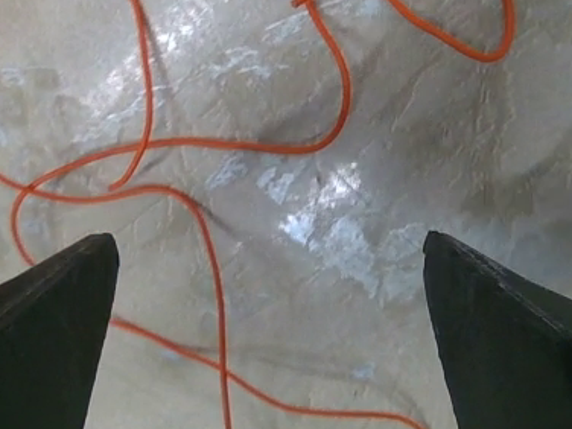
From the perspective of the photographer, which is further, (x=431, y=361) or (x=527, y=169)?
(x=431, y=361)

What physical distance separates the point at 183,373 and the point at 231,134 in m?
0.10

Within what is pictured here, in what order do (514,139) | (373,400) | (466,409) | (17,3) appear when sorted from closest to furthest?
1. (466,409)
2. (514,139)
3. (17,3)
4. (373,400)

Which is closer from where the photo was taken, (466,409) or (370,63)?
(466,409)

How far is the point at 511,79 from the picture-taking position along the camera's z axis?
14.4 cm

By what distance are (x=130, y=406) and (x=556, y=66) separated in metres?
0.20

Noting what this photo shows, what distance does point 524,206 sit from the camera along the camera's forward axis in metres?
0.16

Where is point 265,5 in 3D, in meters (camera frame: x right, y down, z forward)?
(-0.005, -0.054, 0.152)

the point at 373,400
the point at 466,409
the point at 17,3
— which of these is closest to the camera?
the point at 466,409

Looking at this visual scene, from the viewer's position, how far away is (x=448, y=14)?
0.14m

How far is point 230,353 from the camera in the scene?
0.21m

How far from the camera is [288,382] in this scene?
20.9 centimetres

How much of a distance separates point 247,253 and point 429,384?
0.07 meters

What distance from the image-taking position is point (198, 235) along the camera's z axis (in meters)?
0.19

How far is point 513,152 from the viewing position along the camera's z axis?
0.15m

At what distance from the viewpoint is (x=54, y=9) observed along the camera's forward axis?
0.556 ft

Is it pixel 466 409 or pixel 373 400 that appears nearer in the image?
pixel 466 409

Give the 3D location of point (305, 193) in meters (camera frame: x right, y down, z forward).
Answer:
(0.005, -0.006, 0.174)

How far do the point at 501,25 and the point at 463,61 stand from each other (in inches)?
0.47

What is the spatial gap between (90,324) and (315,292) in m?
0.08

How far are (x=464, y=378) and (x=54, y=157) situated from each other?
0.14 metres

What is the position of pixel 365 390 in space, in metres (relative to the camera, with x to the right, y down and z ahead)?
(0.026, 0.058, 0.201)

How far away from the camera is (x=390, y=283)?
0.18 metres
